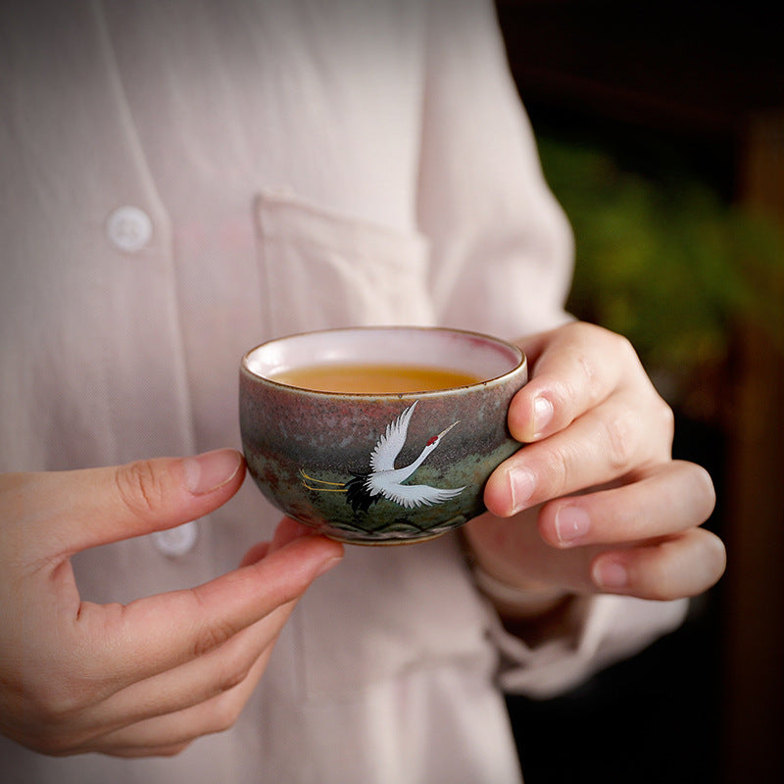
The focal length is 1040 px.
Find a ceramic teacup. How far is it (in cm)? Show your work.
Pixel: (378, 431)
Edges: (243, 437), (506, 417)
Size in pixels = √((506 − 243)² + (437 − 417)²) = 264 px
True size ≈ 6.8 cm
Depth = focal length × true size / size in pixels = 1040 × 6.8 / 264 = 26.8 cm
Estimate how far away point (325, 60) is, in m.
0.37
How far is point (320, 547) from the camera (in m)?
0.30
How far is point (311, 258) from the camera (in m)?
0.37
